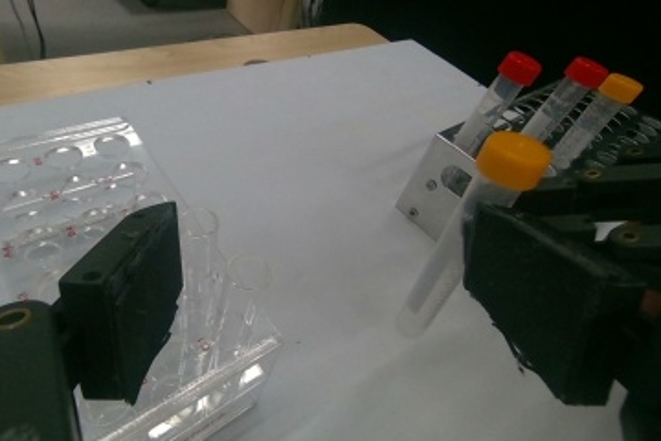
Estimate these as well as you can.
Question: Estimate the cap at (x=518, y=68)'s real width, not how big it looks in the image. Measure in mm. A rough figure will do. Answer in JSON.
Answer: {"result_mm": 20}

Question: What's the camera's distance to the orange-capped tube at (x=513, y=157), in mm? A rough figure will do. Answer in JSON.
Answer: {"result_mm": 127}

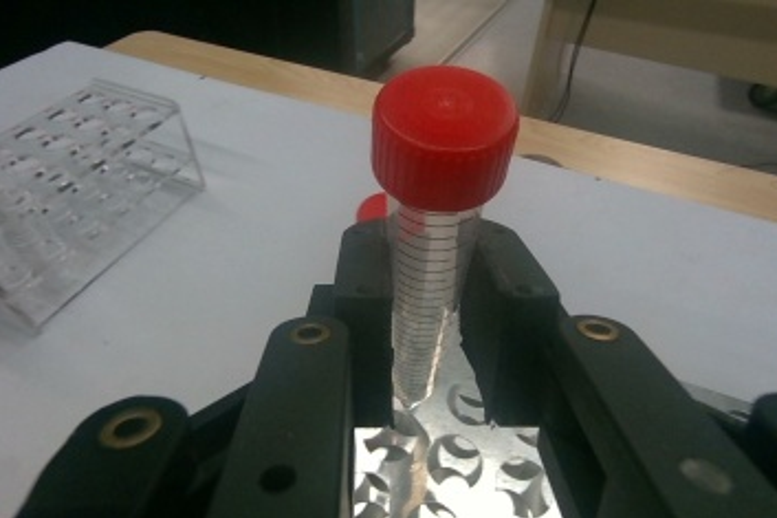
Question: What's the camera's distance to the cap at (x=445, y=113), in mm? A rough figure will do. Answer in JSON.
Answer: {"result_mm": 61}

